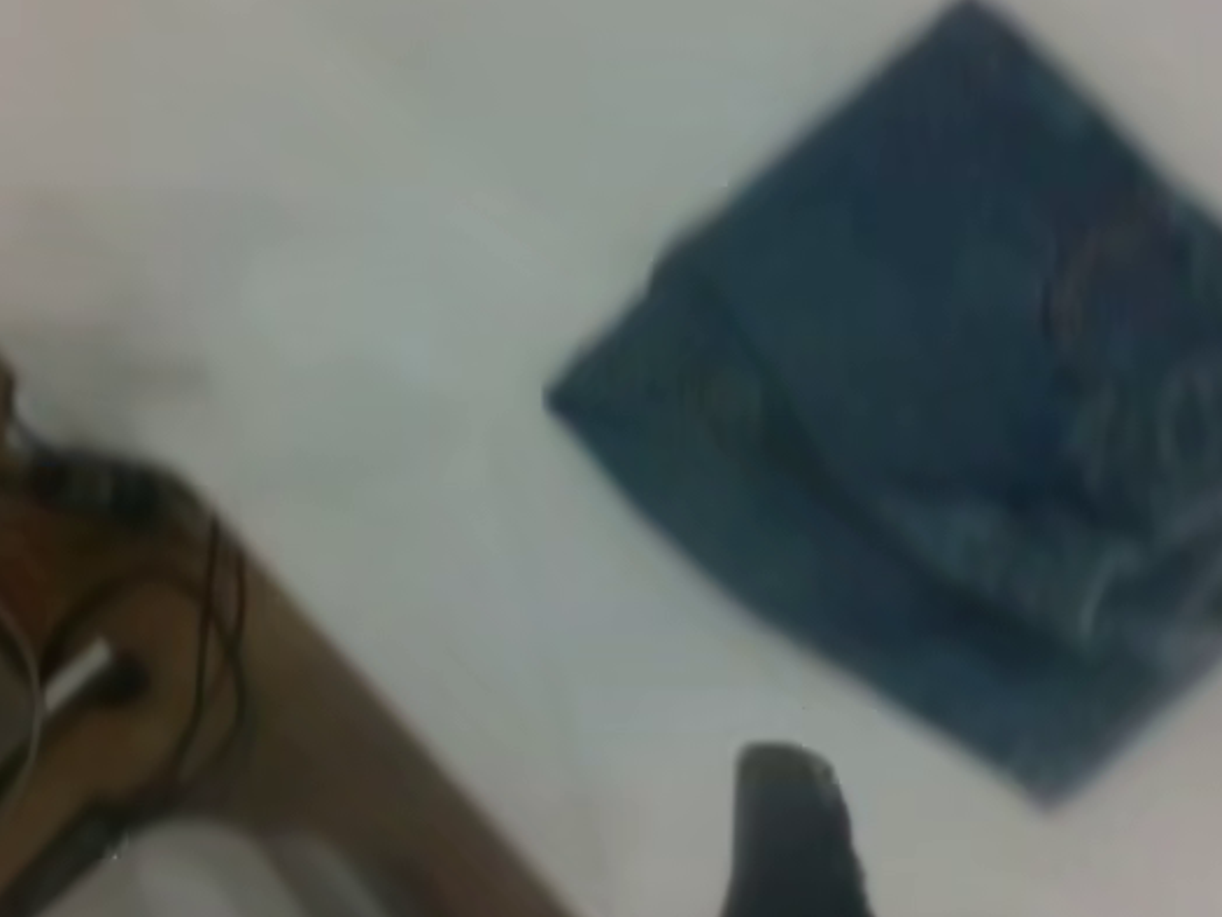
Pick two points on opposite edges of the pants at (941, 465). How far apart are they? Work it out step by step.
Real size: about 23.2 cm
Edges: (791, 632), (1185, 196)
Size in pixels = sqrt((1185 - 791)^2 + (632 - 196)^2) = 588 px
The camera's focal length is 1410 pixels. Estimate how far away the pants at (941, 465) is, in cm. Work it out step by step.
Distance = focal length * real size / size in pixels = 1410 * 23.2 / 588 = 55.6 cm
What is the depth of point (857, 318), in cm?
56.6
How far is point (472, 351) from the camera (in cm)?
59.5
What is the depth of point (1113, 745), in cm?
51.1
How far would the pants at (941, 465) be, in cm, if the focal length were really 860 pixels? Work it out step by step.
Distance = focal length * real size / size in pixels = 860 * 23.2 / 588 = 33.9 cm
